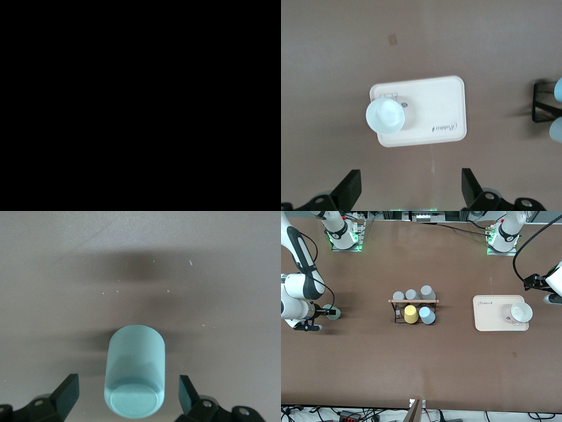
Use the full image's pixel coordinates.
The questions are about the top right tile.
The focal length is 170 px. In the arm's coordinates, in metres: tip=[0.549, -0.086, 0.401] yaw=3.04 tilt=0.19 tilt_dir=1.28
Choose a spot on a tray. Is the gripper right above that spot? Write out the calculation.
Tray: at (434, 110)
Spot straight below the gripper: (424, 92)
Gap right in the image: about 0.035 m
Gap up in the image: about -0.060 m
Image right, in the arm's axes = (cos(yaw), sin(yaw)) = (cos(3.04), sin(3.04)) = (-0.995, 0.101)
Image up, in the arm's axes = (-sin(yaw), cos(yaw)) = (-0.101, -0.995)
Move = gap right * image right + gap up * image up = 0.035 * (-0.995, 0.101) + (-0.060) * (-0.101, -0.995) = (-0.029, 0.063) m
Goal = tip + move = (0.549, -0.086) + (-0.029, 0.063) = (0.520, -0.023) m
Length of the move = sqrt((-0.029)^2 + 0.063^2) = 0.069 m
Lined up (within 0.02 m)? 0.069 >= 0.02, so no
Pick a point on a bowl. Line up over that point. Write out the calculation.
Bowl: at (385, 115)
Spot straight below the gripper: (424, 92)
Gap right in the image: about -0.128 m
Gap up in the image: about -0.071 m
Image right, in the arm's axes = (cos(yaw), sin(yaw)) = (cos(3.04), sin(3.04)) = (-0.995, 0.101)
Image up, in the arm's axes = (-sin(yaw), cos(yaw)) = (-0.101, -0.995)
Move = gap right * image right + gap up * image up = -0.128 * (-0.995, 0.101) + (-0.071) * (-0.101, -0.995) = (0.135, 0.058) m
Goal = tip + move = (0.549, -0.086) + (0.135, 0.058) = (0.684, -0.028) m
Length of the move = sqrt(0.135^2 + 0.058^2) = 0.147 m
Already lined up (within 0.02 m)? 0.147 >= 0.02, so no
